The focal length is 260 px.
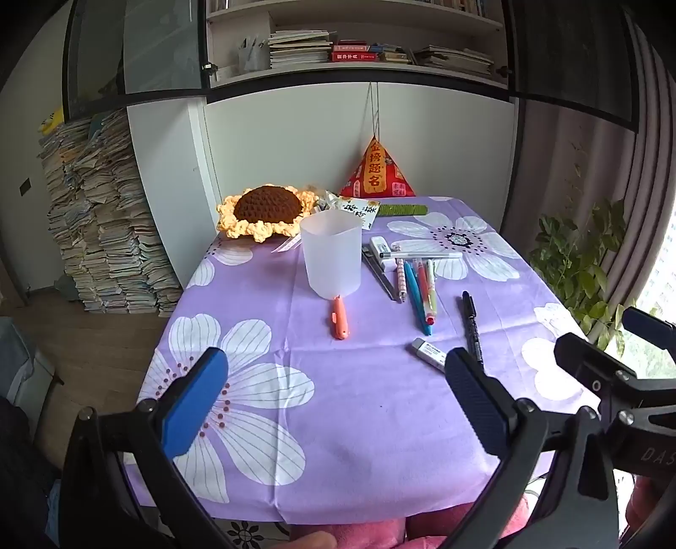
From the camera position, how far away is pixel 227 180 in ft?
2.399

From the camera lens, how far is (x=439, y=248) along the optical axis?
0.425 metres

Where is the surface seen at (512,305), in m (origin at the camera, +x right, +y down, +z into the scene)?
(0.241, 0.042, 0.302)

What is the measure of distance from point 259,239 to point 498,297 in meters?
0.381

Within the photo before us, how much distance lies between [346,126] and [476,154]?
463 millimetres

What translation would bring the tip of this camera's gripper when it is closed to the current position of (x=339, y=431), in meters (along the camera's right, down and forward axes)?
(0.000, 0.102, 0.068)

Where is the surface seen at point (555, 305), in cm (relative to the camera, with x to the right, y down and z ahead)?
(32.6, 4.5, 28.9)

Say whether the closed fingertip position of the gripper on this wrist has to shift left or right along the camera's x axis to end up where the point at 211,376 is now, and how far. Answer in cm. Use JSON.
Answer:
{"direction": "left", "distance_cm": 5.2}

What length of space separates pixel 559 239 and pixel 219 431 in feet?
2.502

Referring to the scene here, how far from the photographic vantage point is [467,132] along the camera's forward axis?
693 millimetres

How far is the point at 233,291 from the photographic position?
0.360 meters

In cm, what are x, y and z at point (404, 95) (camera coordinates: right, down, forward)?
(19.2, -53.8, 61.9)

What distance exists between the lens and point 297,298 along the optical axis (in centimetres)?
34.2

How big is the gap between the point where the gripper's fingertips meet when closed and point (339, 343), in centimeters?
15.3

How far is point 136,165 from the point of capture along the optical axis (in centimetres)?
64.2

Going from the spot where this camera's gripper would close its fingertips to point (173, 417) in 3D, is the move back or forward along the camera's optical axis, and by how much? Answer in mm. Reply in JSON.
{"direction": "back", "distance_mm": 70}

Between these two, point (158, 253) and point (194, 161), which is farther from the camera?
point (158, 253)

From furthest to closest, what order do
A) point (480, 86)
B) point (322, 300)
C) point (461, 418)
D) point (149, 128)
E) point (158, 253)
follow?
point (158, 253) > point (480, 86) > point (149, 128) > point (322, 300) > point (461, 418)

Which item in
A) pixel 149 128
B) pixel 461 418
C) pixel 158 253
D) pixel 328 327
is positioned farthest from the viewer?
pixel 158 253

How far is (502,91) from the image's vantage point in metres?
0.607

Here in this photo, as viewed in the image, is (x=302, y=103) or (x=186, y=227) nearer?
(x=302, y=103)

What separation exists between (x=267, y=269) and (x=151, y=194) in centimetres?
61.5

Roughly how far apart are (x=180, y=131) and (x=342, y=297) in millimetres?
674

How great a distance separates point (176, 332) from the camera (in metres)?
0.292

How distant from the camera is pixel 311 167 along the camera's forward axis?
742mm

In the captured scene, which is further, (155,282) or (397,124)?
(155,282)

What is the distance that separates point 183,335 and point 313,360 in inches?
7.04
